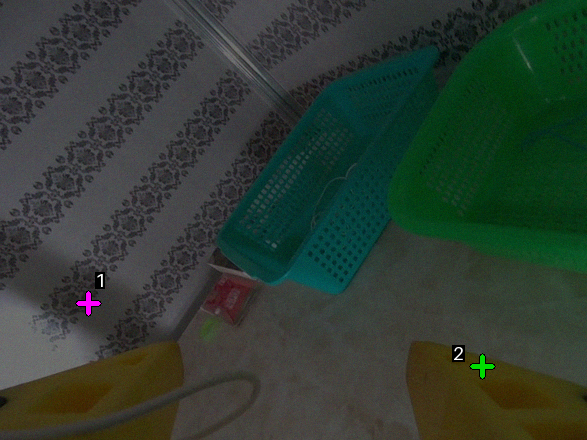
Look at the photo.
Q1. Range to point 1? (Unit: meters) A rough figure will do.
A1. 0.70 m

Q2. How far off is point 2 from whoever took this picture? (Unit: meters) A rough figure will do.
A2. 0.08 m

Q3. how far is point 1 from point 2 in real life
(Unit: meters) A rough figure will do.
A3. 0.77 m

